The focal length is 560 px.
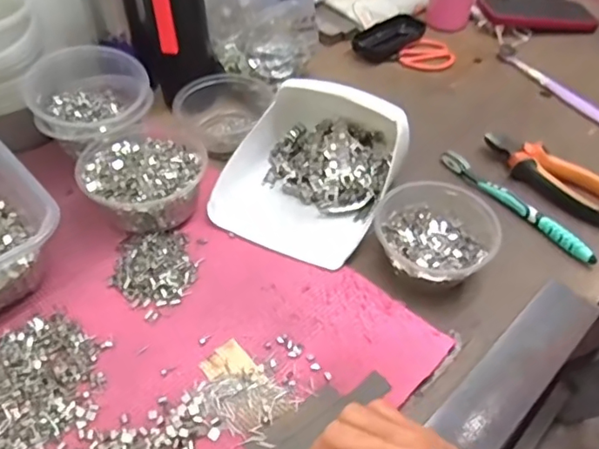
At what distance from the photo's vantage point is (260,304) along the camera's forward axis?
483 mm

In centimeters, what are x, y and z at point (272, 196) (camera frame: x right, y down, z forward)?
(-2.7, -2.9, 57.5)

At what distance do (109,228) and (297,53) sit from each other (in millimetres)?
315

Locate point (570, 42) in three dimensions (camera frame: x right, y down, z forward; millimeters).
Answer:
(396, -266, 824)

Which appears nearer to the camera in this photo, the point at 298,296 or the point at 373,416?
the point at 373,416

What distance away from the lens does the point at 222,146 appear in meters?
0.609

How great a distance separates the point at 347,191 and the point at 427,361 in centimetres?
18.8

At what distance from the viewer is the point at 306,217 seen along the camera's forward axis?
1.825 feet

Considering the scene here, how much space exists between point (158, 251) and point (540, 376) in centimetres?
33.2

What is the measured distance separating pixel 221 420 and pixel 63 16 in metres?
0.496

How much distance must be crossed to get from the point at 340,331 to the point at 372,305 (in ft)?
0.124

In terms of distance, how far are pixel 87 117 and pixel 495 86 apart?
0.488 m

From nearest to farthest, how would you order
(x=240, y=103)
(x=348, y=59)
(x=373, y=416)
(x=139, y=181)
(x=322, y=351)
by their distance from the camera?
(x=373, y=416) < (x=322, y=351) < (x=139, y=181) < (x=240, y=103) < (x=348, y=59)

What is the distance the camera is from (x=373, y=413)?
360mm

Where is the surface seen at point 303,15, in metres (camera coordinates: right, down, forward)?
(0.005, -0.245, 0.662)

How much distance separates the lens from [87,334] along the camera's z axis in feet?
1.499

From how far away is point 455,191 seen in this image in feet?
1.680

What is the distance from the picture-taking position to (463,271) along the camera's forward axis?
0.480 m

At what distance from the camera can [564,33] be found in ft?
2.717

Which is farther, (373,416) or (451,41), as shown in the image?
(451,41)

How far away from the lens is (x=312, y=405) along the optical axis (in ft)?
1.382

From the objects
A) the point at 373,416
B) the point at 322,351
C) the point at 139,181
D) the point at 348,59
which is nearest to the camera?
the point at 373,416

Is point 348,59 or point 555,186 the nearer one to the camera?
point 555,186
